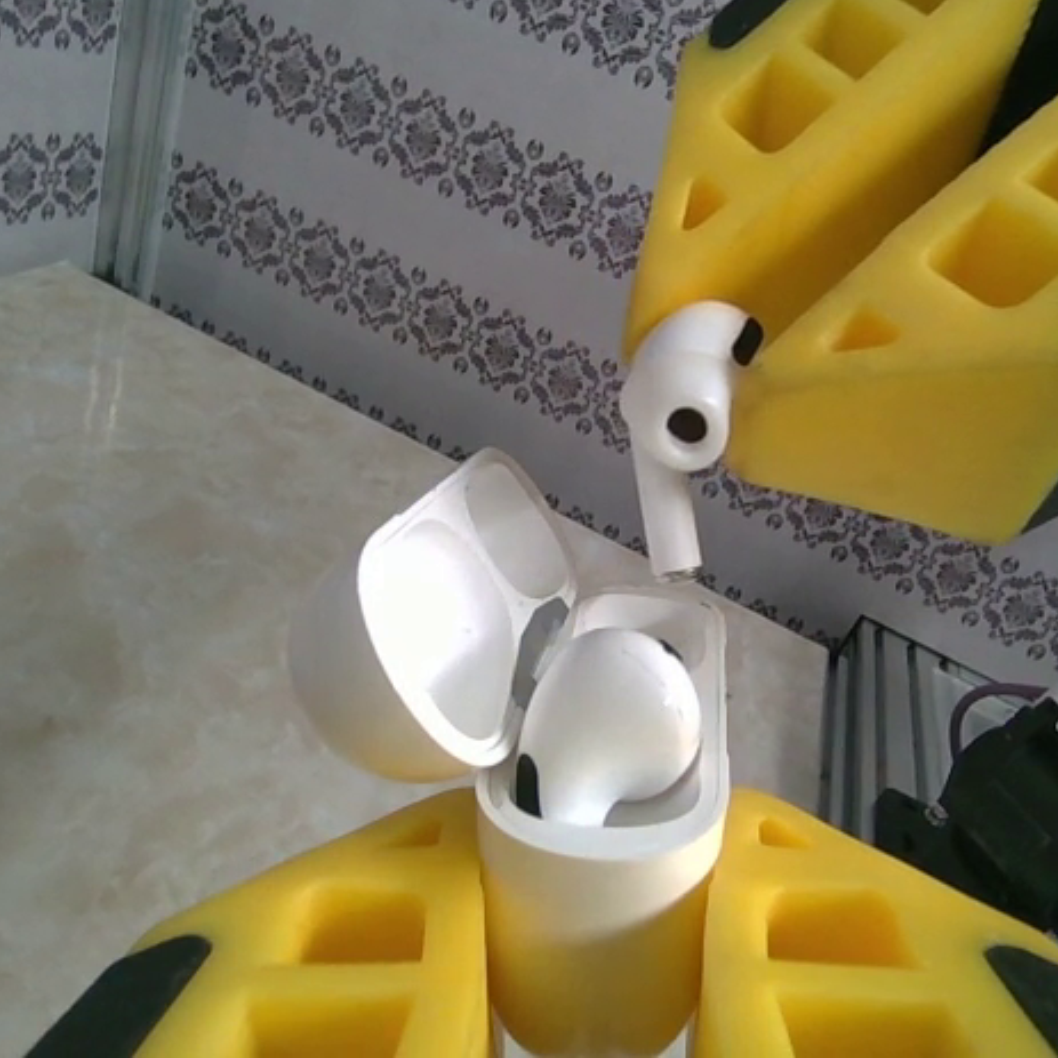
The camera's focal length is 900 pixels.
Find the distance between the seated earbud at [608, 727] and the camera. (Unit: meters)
0.074 m.

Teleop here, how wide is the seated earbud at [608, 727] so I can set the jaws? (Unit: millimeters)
16 mm.

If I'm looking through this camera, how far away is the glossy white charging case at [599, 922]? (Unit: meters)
0.070 m.

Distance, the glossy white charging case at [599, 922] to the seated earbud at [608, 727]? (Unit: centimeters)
1.5 cm.

